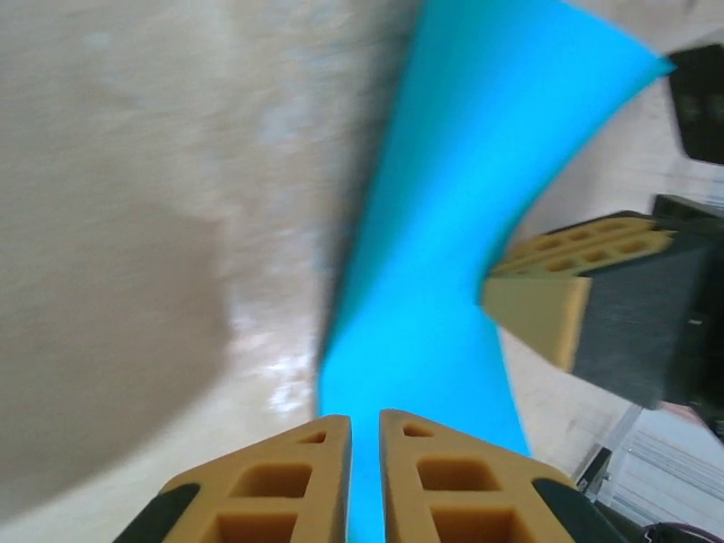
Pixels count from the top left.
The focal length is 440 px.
Input: Camera-to-pixel (317, 259) range?
Output: around 107 millimetres
Input: Camera-to-pixel (79, 402) range?
Output: around 77 millimetres
Input: Camera-to-pixel (184, 165) range?
Output: around 78 millimetres
Input: Camera-to-pixel (414, 298) range?
Output: around 140 millimetres
